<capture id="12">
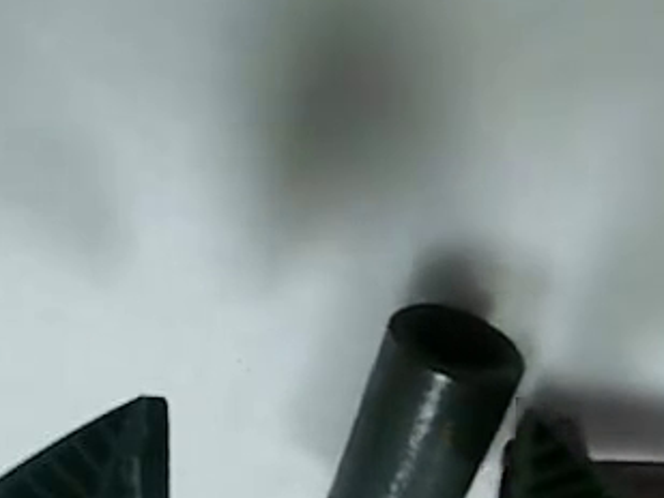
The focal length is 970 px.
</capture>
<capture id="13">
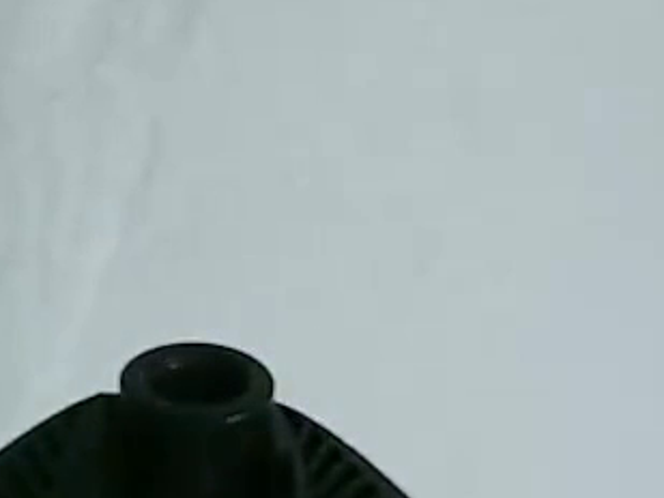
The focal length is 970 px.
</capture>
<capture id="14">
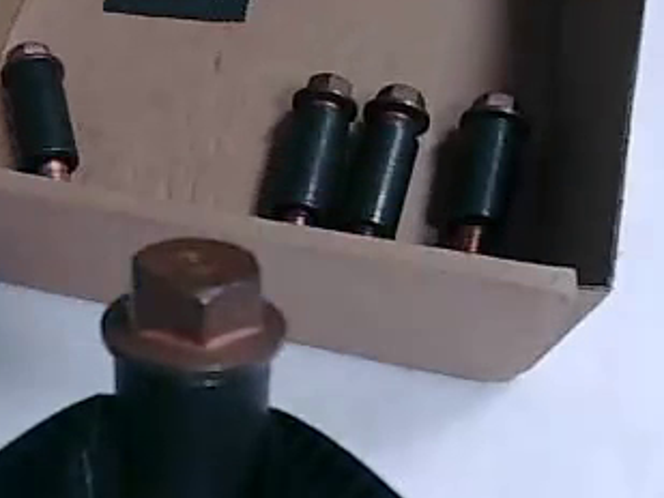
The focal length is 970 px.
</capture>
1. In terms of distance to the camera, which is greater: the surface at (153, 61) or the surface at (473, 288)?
surface at (153, 61)
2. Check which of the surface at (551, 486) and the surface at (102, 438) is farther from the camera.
surface at (551, 486)
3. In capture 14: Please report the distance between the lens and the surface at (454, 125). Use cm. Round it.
31
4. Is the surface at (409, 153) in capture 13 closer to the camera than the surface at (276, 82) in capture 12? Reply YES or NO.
NO
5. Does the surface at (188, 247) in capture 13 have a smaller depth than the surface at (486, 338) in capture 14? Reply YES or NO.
YES
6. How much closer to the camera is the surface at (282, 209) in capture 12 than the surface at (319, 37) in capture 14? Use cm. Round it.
20
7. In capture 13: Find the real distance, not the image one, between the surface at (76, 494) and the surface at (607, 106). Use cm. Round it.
17
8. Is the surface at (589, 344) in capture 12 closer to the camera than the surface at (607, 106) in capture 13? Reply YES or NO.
YES
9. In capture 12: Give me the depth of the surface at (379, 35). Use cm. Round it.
12
